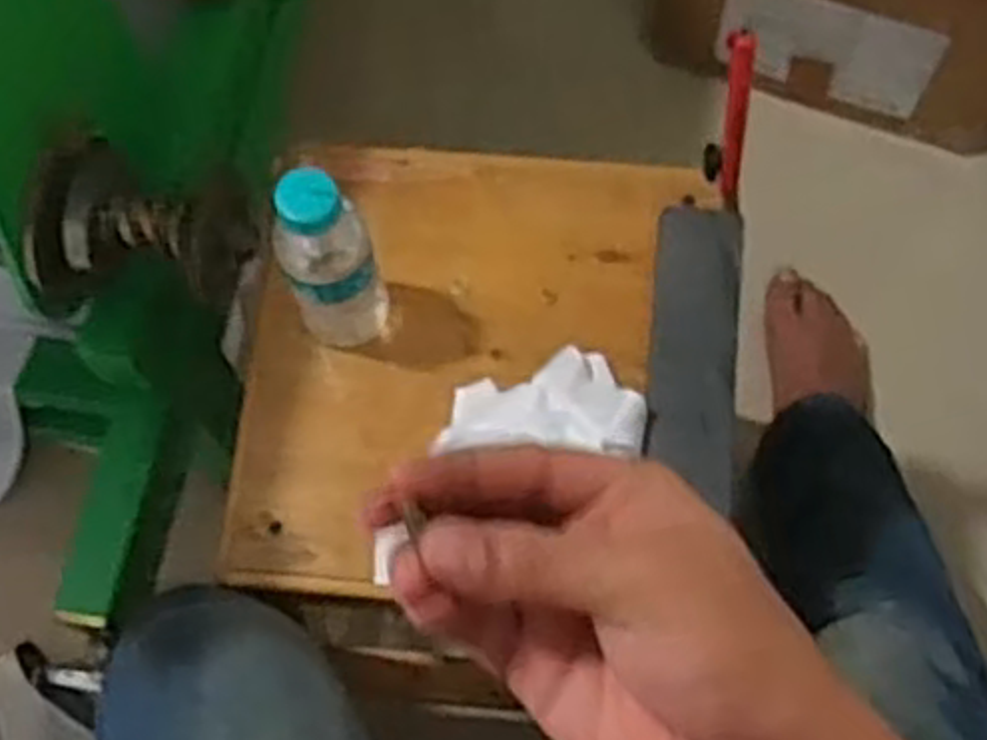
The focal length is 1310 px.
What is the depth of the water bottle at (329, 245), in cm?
70.7
